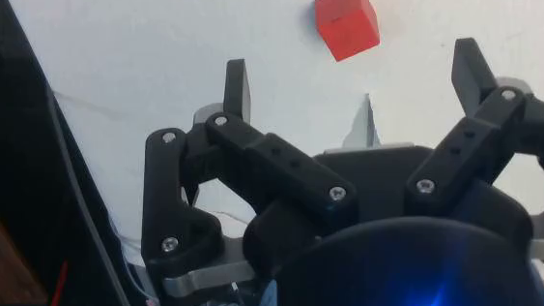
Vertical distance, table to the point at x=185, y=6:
0.0 centimeters
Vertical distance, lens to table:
53.2 centimeters
